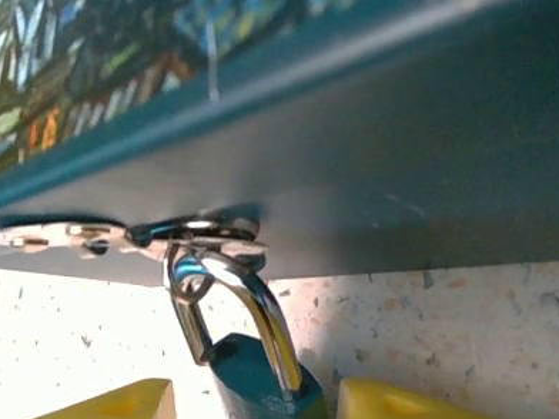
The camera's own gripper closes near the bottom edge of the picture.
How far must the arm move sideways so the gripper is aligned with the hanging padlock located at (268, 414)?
right: 0.2 cm
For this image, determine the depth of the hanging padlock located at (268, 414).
8.6 cm
